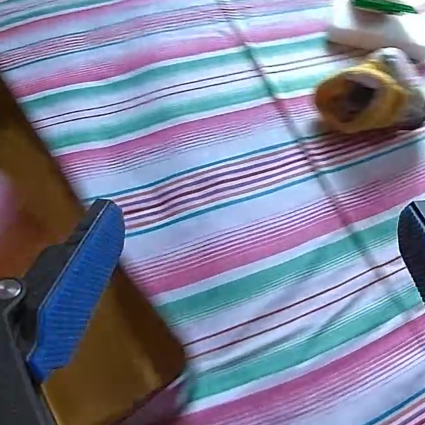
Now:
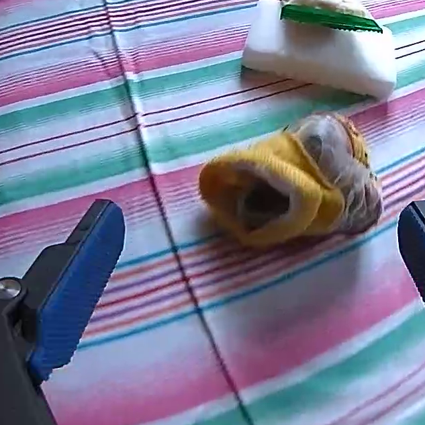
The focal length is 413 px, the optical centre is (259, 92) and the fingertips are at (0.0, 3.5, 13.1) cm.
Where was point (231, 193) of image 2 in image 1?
[335, 100]
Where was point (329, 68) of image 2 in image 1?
[387, 39]
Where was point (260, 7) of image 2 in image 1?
[334, 2]
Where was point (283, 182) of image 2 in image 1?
[370, 81]
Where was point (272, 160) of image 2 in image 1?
[362, 69]
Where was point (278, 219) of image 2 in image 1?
[369, 107]
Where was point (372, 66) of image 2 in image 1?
[415, 37]
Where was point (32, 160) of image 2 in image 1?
[187, 93]
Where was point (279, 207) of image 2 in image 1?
[368, 98]
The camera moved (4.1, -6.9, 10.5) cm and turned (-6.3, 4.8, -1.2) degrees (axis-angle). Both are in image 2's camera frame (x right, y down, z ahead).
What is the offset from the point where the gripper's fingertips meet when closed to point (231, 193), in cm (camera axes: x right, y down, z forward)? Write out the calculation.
Match in image 1: (335, 100)
Lens distortion: small
Corrected for the turn = (335, 100) rotated by (6.3, -4.8, 1.2) degrees = (300, 56)
Disparity in y = 56 - 193 = -137 px
Pixels from centre = 56 - 92 = -36 px
Depth = (focal length * move down - pixels from centre * move ahead) / disparity = (413 * (-6.9) - (-36) * 10.5) / (-137) = (-2849.7 - (-378)) / (-137) = -2471.7 / (-137) = 18.0 cm
Right of the camera = (x - centre x) * depth / focal length = (231 - 259) * 18.0 / 413 = -1.2 cm
Down from the camera = (y - centre y) * depth / focal length = (193 - 92) * 18.0 / 413 = 4.4 cm
From the fingertips = (right, down, depth) - fingertips = (-1.2, 4.4, 18.0) - (0.0, 3.5, 13.1) = (-1.2, 0.9, 4.9) cm
Would closing now pinch that exact spot? no
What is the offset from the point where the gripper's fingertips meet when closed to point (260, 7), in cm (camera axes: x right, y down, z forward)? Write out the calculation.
Match in image 1: (334, 2)
Lens distortion: small
Corrected for the turn = (334, 2) rotated by (6.3, -4.8, 1.2) degrees = (303, -44)
Disparity in y = -44 - 7 = -51 px
Pixels from centre = -44 - 92 = -136 px
Depth = (focal length * move down - pixels from centre * move ahead) / disparity = (413 * (-6.9) - (-136) * 10.5) / (-51) = (-2849.7 - (-1428)) / (-51) = -1421.7 / (-51) = 27.9 cm
Right of the camera = (x - centre x) * depth / focal length = (260 - 259) * 27.9 / 413 = 0.1 cm
Down from the camera = (y - centre y) * depth / focal length = (7 - 92) * 27.9 / 413 = -5.7 cm
From the fingertips = (right, down, depth) - fingertips = (0.1, -5.7, 27.9) - (0.0, 3.5, 13.1) = (0.1, -9.2, 14.8) cm
Would closing now pinch that exact spot? no
